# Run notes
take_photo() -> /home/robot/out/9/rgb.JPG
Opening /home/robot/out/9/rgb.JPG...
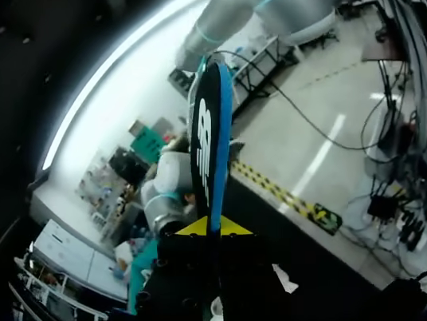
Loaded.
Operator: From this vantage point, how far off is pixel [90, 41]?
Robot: 1.72 m
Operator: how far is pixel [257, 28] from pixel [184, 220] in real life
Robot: 3.84 m
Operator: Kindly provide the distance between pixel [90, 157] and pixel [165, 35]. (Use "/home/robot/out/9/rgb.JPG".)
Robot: 2.68 m
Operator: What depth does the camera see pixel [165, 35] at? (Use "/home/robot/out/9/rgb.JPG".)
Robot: 2.39 m
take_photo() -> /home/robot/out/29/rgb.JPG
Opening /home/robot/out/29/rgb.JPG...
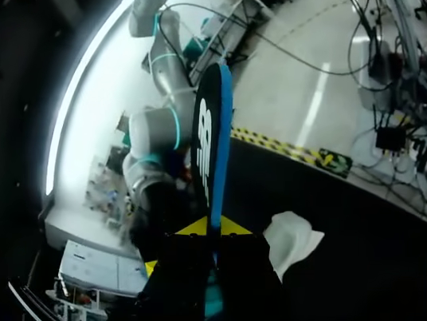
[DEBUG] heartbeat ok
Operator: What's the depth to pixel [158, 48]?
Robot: 0.37 m
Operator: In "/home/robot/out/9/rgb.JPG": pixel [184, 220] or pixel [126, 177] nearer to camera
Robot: Pixel [184, 220]
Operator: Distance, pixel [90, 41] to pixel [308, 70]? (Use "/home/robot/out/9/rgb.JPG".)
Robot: 3.86 m
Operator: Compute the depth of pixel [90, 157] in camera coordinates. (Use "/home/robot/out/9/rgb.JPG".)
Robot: 2.58 m
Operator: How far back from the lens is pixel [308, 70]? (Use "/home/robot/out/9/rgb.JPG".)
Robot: 2.32 m
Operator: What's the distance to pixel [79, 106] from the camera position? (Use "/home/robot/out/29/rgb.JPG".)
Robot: 2.18 m
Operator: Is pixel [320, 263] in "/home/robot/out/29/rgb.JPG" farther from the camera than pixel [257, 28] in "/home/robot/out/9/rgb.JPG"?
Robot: No
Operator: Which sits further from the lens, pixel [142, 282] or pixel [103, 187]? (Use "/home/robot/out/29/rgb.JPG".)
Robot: Pixel [103, 187]
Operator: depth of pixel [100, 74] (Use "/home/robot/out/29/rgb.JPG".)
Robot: 2.15 m
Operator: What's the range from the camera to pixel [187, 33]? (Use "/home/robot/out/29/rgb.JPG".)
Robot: 2.40 m
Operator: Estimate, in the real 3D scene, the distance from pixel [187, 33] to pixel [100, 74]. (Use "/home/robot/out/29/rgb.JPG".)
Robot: 1.73 m
